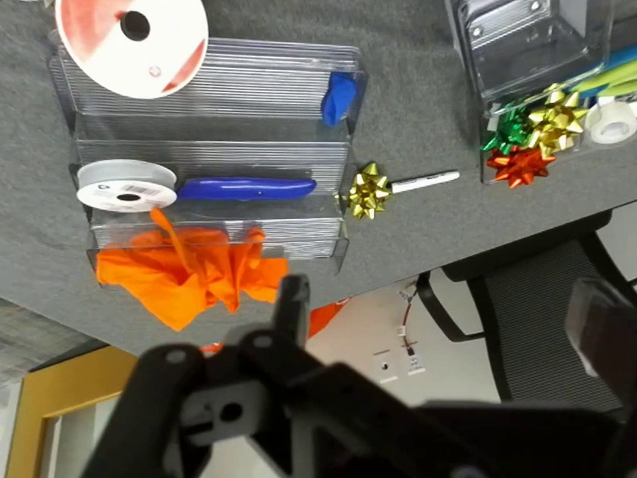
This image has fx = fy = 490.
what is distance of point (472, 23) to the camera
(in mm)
396 millimeters
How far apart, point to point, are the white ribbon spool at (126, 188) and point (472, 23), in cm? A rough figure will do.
33 centimeters
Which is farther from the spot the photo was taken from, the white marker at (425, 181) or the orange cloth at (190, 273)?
The white marker
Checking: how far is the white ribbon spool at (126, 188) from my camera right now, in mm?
450 millimeters
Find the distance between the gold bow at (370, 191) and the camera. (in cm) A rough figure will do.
58 centimeters
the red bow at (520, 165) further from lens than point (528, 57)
Yes
